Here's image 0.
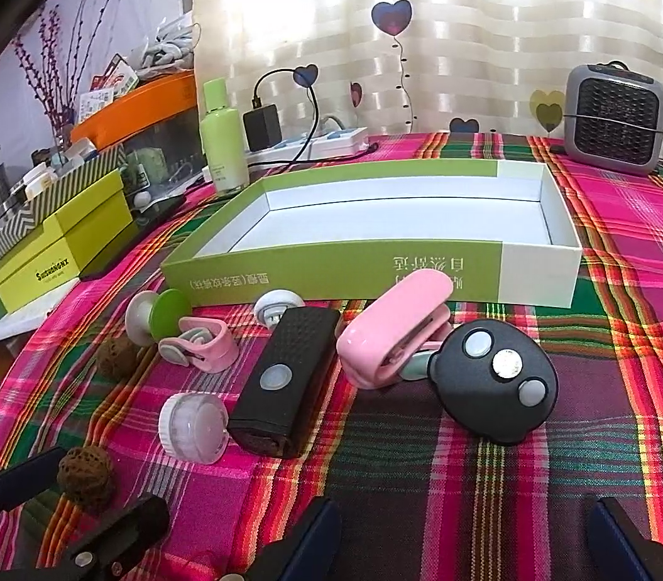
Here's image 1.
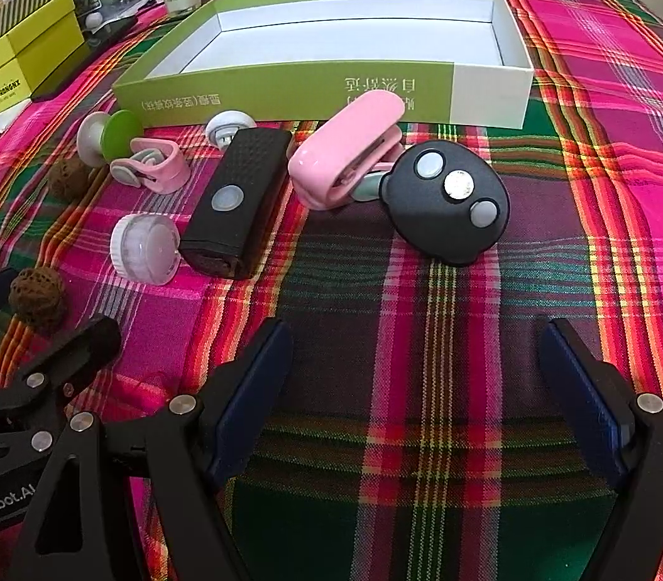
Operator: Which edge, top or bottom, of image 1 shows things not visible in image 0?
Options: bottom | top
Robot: bottom
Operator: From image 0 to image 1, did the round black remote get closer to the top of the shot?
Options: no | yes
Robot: yes
